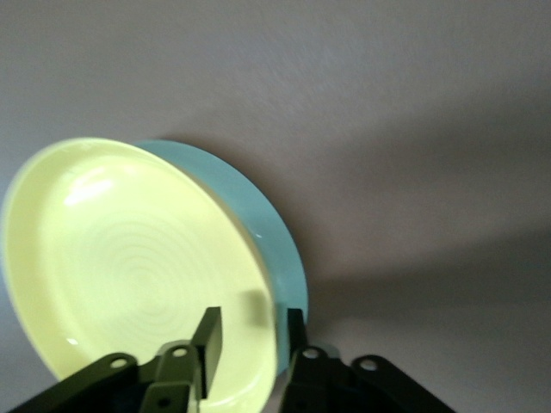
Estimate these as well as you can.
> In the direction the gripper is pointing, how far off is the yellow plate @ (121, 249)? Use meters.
Approx. 0.04 metres
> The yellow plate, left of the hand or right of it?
Left
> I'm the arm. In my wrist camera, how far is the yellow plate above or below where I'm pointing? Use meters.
0.03 metres up
